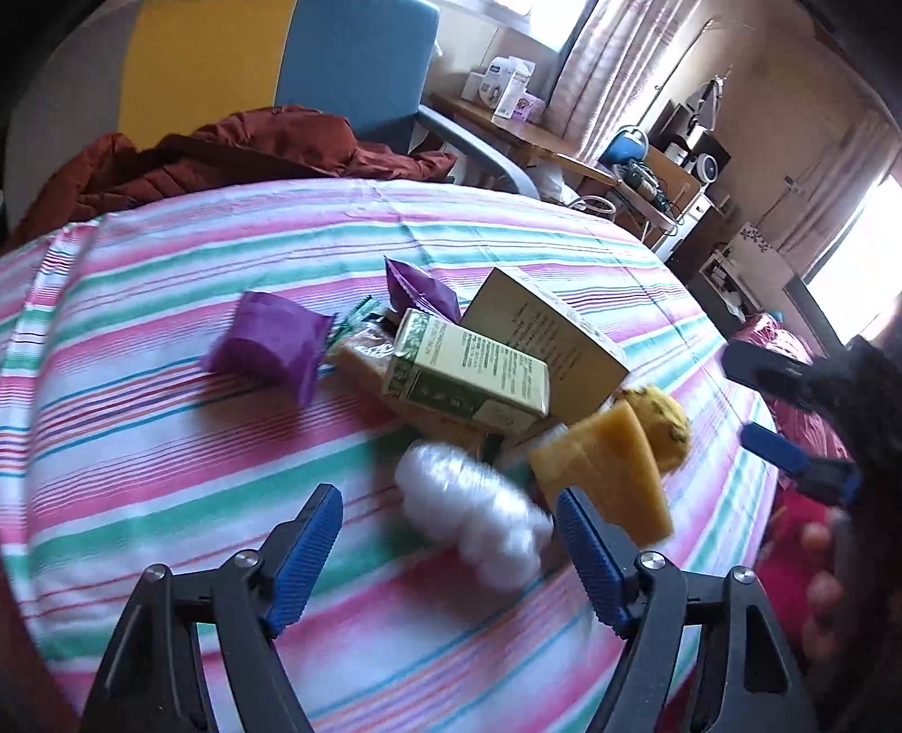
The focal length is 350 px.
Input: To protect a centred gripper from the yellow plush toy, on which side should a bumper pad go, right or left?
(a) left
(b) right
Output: b
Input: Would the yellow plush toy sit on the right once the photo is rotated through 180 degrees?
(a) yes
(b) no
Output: b
